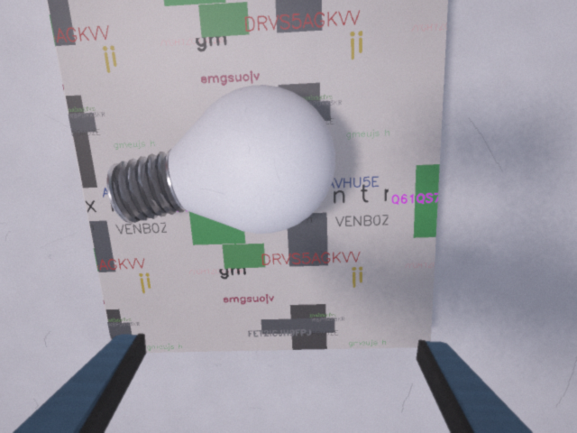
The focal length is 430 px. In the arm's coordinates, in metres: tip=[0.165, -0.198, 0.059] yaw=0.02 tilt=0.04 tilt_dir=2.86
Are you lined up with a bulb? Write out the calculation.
Bulb: pixel (235, 165)
Where the gripper would land: (294, 213)
Error right in the image ~ -0.019 m
Error up in the image ~ 0.031 m
Image right, in the arm's axes = (cos(yaw), sin(yaw)) = (cos(0.02), sin(0.02)) = (1.000, 0.020)
Image up, in the arm's axes = (-sin(yaw), cos(yaw)) = (-0.020, 1.000)
Move = error right * image right + error up * image up = -0.019 * (1.000, 0.020) + 0.031 * (-0.020, 1.000) = (-0.020, 0.031) m
Goal = tip + move = (0.165, -0.198) + (-0.020, 0.031) = (0.145, -0.167) m
Length of the move = sqrt((-0.020)**2 + 0.031**2) = 0.037 m
Lined up (within 0.02 m)? 0.037 >= 0.02, so no
